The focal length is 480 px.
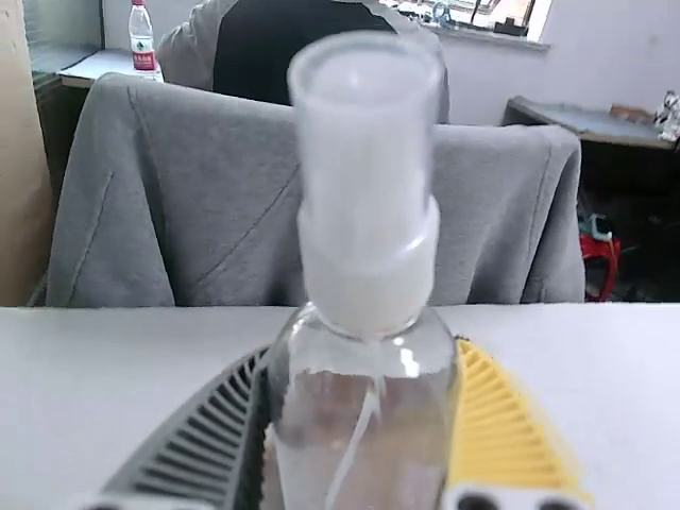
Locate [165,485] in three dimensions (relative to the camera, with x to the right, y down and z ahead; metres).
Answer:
(-0.029, 0.037, 0.078)

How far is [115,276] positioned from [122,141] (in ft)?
0.424

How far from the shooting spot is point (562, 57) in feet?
7.548

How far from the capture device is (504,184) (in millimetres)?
492

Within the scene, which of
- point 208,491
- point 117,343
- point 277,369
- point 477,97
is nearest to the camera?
point 208,491

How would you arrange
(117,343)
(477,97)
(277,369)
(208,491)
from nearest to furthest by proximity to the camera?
1. (208,491)
2. (277,369)
3. (117,343)
4. (477,97)

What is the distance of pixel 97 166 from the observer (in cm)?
42.8

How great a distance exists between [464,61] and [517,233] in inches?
79.29

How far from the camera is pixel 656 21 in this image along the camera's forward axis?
224.7cm

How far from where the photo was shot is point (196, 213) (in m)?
0.469

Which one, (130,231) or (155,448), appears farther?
(130,231)

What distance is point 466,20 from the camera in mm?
2245

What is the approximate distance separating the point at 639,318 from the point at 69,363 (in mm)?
550

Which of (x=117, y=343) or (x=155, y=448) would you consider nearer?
(x=155, y=448)

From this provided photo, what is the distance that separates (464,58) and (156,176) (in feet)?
7.087

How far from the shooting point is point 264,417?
0.102 m

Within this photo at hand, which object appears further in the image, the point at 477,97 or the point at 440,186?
the point at 477,97

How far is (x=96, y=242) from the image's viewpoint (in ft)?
1.505

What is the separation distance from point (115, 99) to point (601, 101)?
2571 mm

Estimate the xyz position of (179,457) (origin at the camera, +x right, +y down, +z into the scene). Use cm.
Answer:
(-2.8, 3.5, 8.3)

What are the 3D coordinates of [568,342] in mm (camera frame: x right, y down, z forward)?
(218, 83, 463)

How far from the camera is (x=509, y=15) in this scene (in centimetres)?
223.9

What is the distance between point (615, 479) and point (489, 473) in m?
0.318
